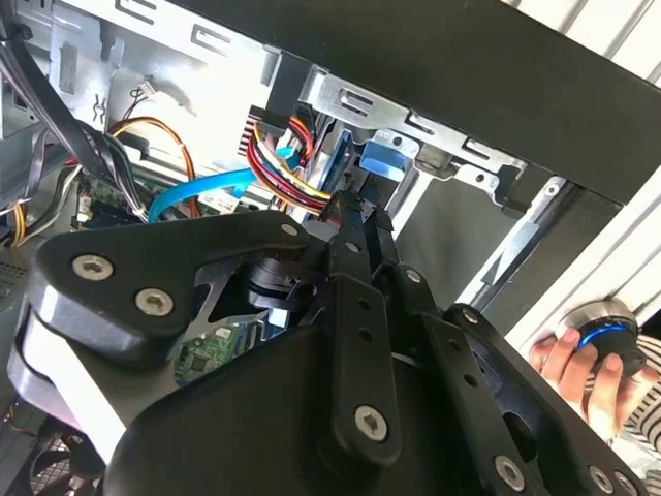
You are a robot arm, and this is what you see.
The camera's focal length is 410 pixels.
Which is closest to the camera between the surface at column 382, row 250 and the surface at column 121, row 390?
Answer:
surface at column 121, row 390
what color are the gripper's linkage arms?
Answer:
The gripper's linkage arms are black.
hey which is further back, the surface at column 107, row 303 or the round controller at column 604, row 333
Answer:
round controller at column 604, row 333
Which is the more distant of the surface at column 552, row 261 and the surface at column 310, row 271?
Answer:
surface at column 552, row 261
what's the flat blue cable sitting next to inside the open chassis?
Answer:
a bundle of multicolored wires
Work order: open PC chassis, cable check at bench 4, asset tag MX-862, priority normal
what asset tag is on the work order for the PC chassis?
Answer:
The asset tag is MX-862.
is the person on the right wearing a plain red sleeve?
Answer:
no, it's striped black and white
